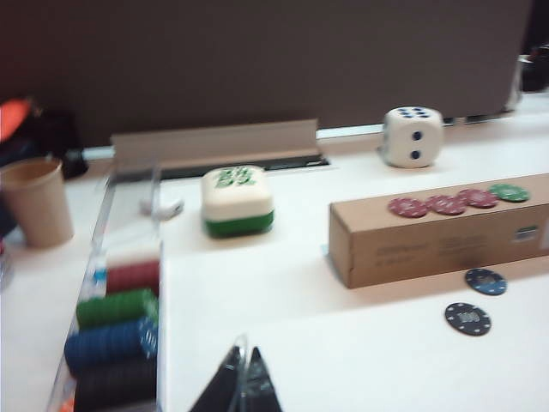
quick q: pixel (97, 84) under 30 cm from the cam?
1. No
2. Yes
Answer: 1. No
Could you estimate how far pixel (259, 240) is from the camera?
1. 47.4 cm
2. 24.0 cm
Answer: 1. 47.4 cm
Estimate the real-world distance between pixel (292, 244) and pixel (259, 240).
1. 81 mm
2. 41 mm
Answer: 2. 41 mm
